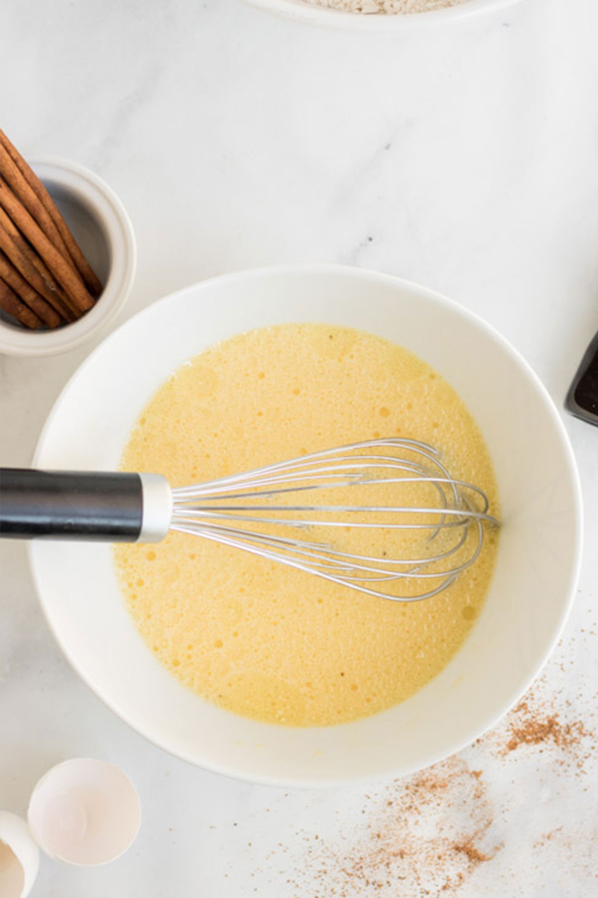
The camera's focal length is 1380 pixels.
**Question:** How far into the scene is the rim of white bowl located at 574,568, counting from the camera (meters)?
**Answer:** Relative to the camera, the rim of white bowl located at 574,568 sits at a depth of 0.503 m.

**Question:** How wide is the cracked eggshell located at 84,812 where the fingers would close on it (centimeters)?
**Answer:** In reality, the cracked eggshell located at 84,812 is 4.3 cm wide.

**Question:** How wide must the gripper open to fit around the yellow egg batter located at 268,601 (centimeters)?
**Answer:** Width-wise, the yellow egg batter located at 268,601 comes in at 15.8 cm.

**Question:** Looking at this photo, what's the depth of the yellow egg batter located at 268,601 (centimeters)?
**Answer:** The range from the camera to the yellow egg batter located at 268,601 is 54.4 cm.

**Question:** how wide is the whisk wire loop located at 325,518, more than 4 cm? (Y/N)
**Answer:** Y

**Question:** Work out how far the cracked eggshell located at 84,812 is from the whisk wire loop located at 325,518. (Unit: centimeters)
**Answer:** From the cracked eggshell located at 84,812 to the whisk wire loop located at 325,518 it is 15.3 cm.

